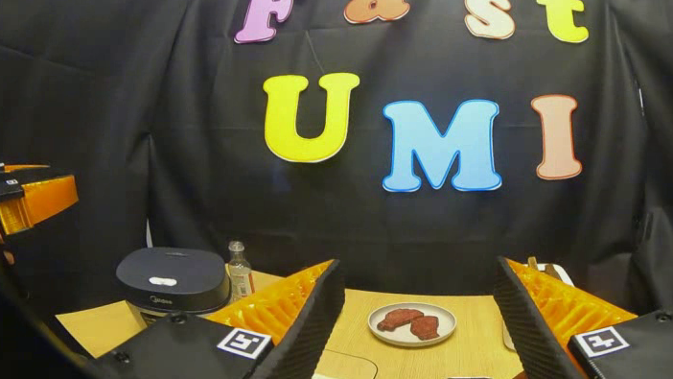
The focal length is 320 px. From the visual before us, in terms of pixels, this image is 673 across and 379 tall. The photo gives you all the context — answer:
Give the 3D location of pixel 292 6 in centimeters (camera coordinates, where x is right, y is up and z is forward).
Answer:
(-22.6, 79.8, 102.9)

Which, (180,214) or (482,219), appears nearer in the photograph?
(482,219)

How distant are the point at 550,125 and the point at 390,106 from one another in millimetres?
540

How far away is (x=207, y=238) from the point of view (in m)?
1.165

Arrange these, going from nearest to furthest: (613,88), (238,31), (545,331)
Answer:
1. (545,331)
2. (613,88)
3. (238,31)

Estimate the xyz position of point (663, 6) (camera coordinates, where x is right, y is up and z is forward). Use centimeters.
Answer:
(108.2, 67.3, 39.2)

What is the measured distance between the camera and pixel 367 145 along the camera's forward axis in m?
0.959

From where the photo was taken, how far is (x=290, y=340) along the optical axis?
0.297ft

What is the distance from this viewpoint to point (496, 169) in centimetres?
86.1

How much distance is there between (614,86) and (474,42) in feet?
1.949

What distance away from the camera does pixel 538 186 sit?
830 mm

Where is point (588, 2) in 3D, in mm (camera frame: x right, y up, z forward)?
(1007, 863, 723)

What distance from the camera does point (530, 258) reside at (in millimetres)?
553

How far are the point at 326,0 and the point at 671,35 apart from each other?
131.5 cm

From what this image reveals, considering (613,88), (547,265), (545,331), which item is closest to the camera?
(545,331)

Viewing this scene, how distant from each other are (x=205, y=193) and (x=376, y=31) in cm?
93.6

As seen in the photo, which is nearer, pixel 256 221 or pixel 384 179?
pixel 384 179

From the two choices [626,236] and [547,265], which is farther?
[626,236]

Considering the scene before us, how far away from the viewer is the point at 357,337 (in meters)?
0.640

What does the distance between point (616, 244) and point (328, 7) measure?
4.897 ft

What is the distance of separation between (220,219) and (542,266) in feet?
3.440

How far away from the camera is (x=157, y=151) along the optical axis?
3.949 ft

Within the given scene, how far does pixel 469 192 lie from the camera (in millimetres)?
886
